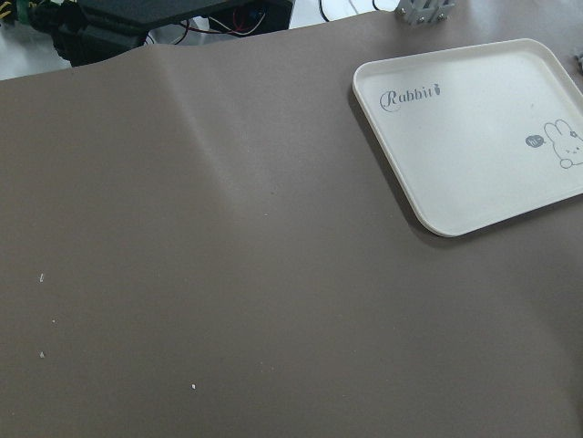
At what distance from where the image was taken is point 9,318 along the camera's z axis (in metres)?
0.32

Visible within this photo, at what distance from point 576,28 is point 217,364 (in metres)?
0.68

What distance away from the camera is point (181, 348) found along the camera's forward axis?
33.4 centimetres

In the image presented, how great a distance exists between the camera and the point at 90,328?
32.7 centimetres

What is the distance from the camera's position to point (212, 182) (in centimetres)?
39.7

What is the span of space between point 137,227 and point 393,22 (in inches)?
15.92

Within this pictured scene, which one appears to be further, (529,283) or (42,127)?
(529,283)

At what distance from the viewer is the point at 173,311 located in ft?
1.13

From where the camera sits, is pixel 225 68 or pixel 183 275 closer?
pixel 183 275

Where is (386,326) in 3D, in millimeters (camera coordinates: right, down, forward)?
(84, 93, 376)

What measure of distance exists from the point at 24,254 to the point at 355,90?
0.35 metres

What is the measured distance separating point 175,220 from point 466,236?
0.29 m

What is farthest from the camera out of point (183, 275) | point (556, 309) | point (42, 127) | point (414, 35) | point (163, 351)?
point (414, 35)

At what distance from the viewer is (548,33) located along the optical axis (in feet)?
1.96

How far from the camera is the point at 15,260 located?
335 millimetres

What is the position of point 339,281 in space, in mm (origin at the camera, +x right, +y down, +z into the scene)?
(43, 54, 384)

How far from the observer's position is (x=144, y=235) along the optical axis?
1.193ft

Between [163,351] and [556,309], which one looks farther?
[556,309]

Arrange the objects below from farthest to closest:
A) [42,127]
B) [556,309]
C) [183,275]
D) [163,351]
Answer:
[556,309] > [42,127] > [183,275] > [163,351]

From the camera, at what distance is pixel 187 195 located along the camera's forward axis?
1.267 feet

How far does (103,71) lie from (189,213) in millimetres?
175

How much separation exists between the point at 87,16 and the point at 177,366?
35.5cm

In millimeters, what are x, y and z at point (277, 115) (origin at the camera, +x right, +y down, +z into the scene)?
(-15, -111, 443)
